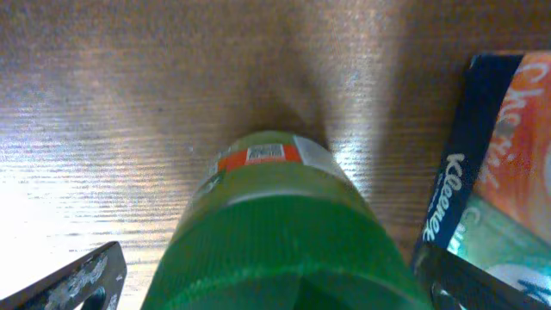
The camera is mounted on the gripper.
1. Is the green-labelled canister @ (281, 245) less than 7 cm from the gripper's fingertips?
Yes
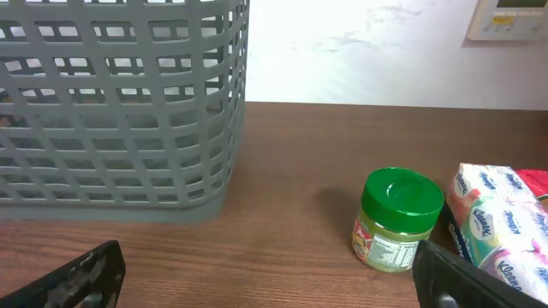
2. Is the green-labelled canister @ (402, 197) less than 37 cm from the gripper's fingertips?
Yes
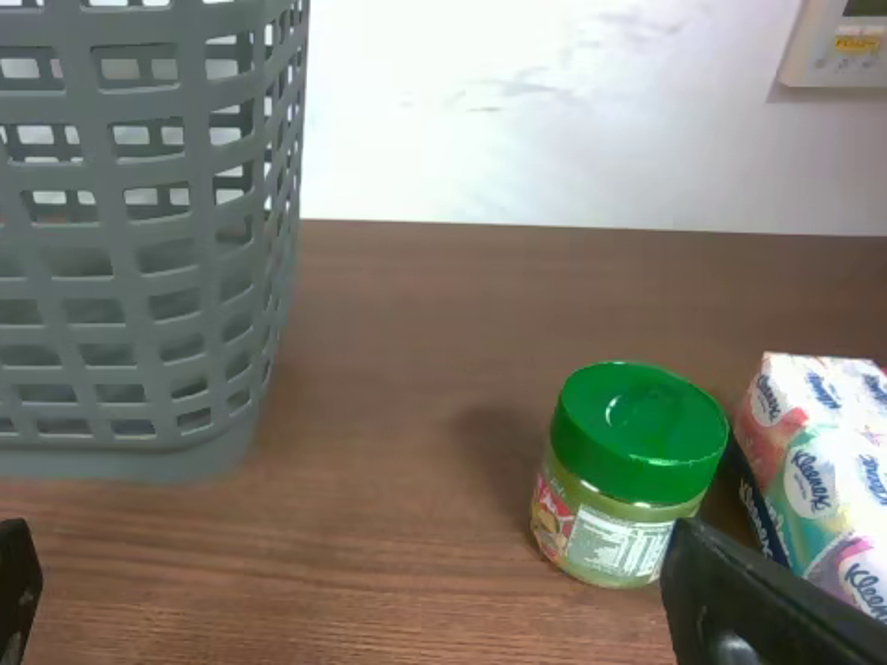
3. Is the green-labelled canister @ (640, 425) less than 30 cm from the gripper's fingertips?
Yes
